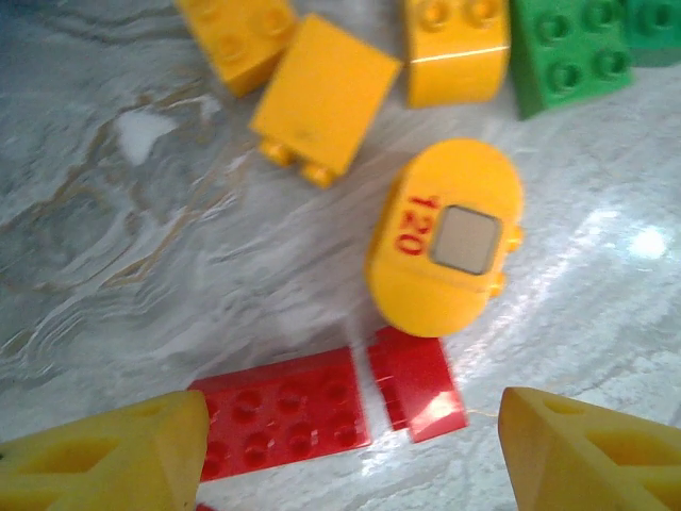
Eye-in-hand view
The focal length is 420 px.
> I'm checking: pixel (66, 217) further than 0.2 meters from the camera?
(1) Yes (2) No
(2) No
